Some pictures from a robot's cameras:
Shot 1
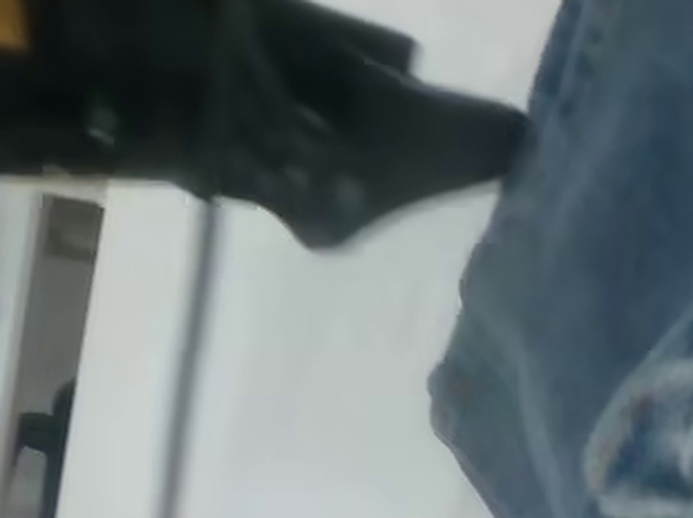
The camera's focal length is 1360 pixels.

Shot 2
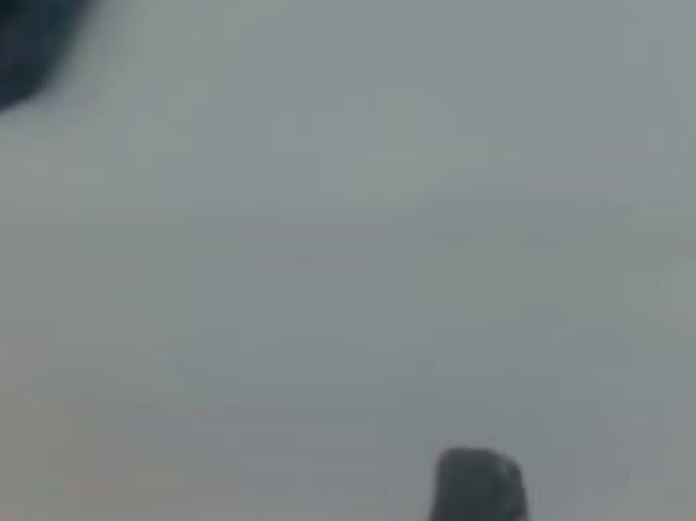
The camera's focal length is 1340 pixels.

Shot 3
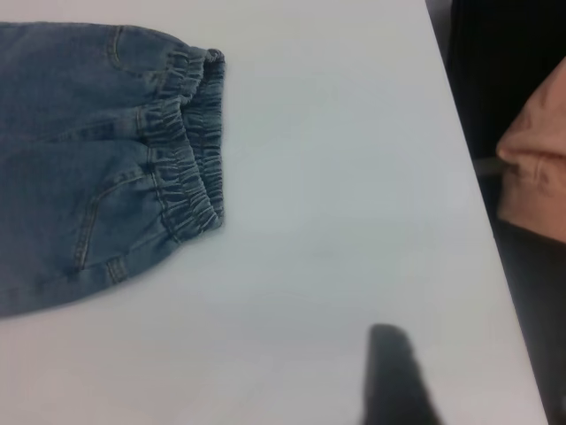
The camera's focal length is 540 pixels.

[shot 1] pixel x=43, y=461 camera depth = 191 cm
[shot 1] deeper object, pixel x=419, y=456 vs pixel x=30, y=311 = pixel x=30, y=311
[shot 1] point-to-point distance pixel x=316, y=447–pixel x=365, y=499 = 6 cm
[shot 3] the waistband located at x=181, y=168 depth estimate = 51 cm
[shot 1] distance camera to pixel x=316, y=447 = 64 cm
